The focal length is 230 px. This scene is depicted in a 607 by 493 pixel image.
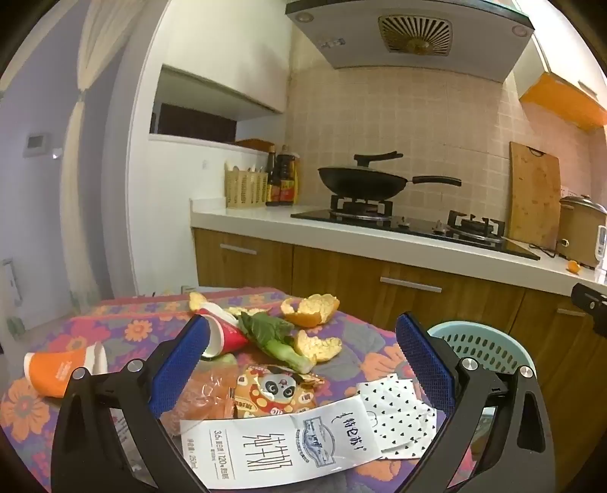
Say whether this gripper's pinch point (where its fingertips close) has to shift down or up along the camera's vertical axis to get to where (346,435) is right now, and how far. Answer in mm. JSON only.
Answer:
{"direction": "down", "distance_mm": 89}

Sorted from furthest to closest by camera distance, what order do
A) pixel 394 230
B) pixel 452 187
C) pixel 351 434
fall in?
pixel 452 187 → pixel 394 230 → pixel 351 434

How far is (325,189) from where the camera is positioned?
1.111 meters

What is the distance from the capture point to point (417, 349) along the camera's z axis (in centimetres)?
8.3

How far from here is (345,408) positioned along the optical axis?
0.134 meters

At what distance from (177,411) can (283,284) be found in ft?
1.608

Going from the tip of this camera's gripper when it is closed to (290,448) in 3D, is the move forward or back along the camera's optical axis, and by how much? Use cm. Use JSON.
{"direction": "back", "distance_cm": 1.9}

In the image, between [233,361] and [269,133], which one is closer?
[233,361]

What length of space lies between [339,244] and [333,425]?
417 millimetres

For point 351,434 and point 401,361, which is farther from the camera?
point 401,361

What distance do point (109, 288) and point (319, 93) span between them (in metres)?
1.365

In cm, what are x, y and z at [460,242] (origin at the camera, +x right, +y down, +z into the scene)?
(37.2, -2.0, 46.2)

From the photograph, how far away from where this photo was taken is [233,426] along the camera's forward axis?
0.118 m

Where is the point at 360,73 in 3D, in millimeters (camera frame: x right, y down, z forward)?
(283, -882, 882)

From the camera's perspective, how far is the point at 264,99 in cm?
93.7

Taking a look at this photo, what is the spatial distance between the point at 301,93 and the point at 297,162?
40.4 centimetres

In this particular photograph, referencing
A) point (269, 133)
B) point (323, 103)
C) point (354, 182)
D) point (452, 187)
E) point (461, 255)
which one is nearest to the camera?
point (461, 255)

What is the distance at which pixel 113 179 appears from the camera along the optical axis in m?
0.526

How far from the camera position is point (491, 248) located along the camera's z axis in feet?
1.390

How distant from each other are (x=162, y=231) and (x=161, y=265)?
0.107 m

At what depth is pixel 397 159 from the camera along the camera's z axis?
0.931 meters

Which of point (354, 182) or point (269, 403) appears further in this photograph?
point (354, 182)

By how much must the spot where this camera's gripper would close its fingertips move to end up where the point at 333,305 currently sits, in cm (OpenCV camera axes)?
(4.4, 4.4, 19.9)

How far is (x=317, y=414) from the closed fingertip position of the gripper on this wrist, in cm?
7.7

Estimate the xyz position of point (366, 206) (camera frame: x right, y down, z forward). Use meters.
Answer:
(0.214, -0.153, 0.762)

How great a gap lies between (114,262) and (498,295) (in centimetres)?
114.2

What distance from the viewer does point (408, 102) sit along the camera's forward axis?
0.832 metres
